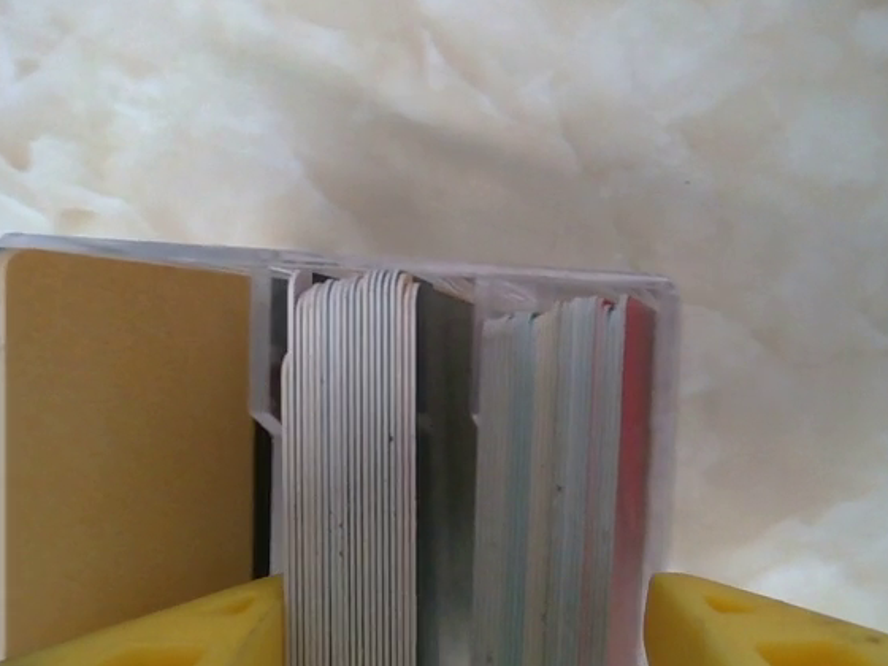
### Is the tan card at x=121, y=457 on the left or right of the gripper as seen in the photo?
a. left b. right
a. left

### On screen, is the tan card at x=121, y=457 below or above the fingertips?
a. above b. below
a. above

